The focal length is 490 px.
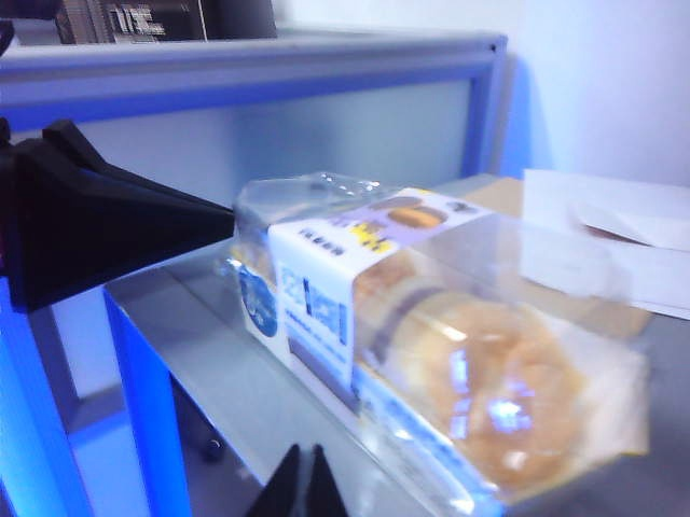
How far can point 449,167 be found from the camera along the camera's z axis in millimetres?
664

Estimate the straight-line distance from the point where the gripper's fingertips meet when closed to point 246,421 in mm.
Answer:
79

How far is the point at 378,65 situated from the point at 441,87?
12.1 cm

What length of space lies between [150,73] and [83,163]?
0.612 ft

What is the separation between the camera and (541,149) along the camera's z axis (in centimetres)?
67.6

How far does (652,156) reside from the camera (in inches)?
22.71

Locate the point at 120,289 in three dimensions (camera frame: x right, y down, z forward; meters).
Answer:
(-0.113, 0.016, 0.241)

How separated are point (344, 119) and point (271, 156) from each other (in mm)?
94

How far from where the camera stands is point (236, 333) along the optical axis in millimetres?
211

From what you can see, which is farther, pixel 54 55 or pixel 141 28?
pixel 141 28

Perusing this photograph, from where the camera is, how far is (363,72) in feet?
1.61

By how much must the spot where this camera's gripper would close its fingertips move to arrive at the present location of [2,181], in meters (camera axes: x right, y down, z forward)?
(-0.104, -0.062, 0.063)

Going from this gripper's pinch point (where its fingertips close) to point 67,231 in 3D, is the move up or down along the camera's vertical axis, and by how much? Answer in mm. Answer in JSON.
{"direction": "up", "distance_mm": 47}

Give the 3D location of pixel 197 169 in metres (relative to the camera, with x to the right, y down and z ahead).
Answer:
(-0.131, -0.075, 0.419)

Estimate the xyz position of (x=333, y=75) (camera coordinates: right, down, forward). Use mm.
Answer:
(-17, -172, 467)

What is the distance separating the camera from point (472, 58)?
598 millimetres

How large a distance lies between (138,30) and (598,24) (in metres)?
0.84

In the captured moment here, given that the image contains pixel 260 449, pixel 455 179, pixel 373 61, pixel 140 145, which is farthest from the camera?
pixel 455 179

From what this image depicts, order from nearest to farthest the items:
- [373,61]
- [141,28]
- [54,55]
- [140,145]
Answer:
[54,55]
[140,145]
[373,61]
[141,28]

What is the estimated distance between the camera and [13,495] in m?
0.40

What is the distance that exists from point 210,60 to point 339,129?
0.528 ft

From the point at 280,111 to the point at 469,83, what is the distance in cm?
29.0

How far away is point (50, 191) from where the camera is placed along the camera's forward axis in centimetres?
17.7

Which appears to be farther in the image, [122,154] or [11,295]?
[122,154]

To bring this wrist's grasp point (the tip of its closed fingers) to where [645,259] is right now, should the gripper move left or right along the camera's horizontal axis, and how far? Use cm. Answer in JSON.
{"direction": "right", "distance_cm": 17.5}

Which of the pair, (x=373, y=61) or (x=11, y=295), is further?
(x=373, y=61)

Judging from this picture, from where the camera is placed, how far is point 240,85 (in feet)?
1.34
